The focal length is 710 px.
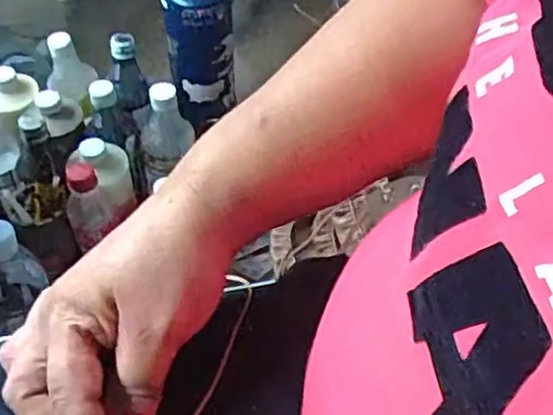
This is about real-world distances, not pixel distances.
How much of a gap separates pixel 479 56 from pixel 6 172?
78.3cm

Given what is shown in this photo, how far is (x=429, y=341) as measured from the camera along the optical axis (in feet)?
0.669

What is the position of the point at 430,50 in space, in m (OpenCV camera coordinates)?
(0.067, -0.069, 0.311)

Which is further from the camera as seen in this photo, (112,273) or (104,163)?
(104,163)

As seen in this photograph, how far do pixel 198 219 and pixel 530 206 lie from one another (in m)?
0.160

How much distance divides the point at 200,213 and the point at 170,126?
0.590 metres

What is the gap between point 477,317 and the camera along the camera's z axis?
0.602 ft

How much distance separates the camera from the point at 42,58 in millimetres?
1129

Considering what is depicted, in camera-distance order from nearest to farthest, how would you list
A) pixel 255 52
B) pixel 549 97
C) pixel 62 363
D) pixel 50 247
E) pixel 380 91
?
pixel 549 97 → pixel 62 363 → pixel 380 91 → pixel 50 247 → pixel 255 52

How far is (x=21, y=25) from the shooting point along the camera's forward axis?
1.230 m

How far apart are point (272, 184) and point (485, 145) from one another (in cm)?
13.7

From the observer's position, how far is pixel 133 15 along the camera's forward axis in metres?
1.256

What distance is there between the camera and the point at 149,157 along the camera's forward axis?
0.900 meters

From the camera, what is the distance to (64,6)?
1.257m

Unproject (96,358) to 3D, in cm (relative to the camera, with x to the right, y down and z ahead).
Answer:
(-7.4, 6.2, 29.1)

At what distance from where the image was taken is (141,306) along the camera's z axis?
0.955 feet

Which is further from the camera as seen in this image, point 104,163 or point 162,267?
point 104,163

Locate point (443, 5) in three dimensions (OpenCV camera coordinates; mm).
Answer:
(73, -88, 311)

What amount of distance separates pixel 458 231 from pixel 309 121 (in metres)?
0.134

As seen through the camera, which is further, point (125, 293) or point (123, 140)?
point (123, 140)

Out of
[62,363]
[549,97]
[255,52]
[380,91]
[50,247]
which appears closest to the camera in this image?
[549,97]

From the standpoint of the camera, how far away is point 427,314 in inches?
8.12

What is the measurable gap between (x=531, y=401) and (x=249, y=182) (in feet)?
0.573
